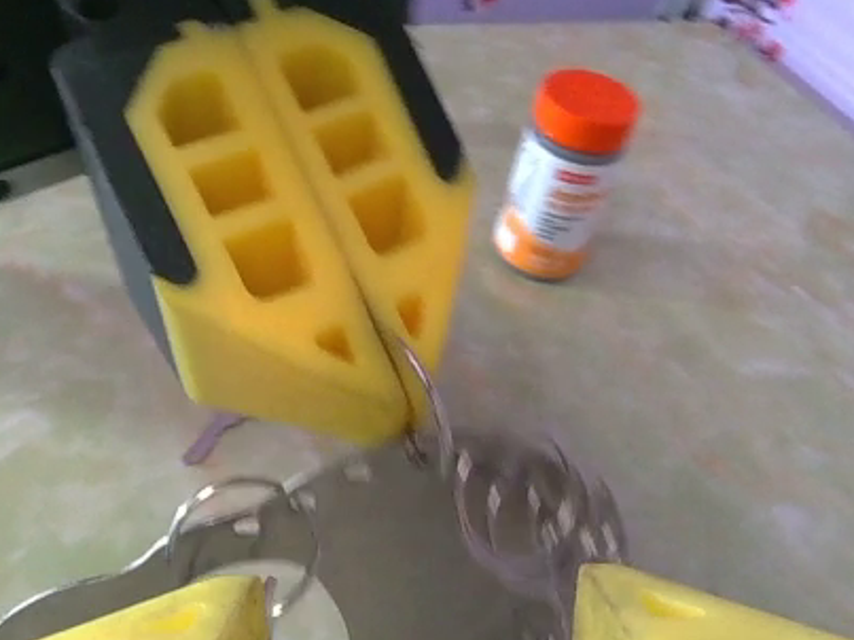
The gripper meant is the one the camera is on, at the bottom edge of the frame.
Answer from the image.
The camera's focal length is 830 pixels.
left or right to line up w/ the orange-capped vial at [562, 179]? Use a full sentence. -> The side of the gripper that the orange-capped vial at [562, 179] is on is the right.
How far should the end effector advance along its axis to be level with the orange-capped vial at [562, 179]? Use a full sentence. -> Depth-wise, along the approach, the orange-capped vial at [562, 179] lies in front of the fingers by 13in.
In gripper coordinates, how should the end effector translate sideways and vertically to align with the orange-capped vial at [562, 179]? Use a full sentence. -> To line the gripper up with the orange-capped vial at [562, 179] in its own frame, it should move 3in right and 2in down.
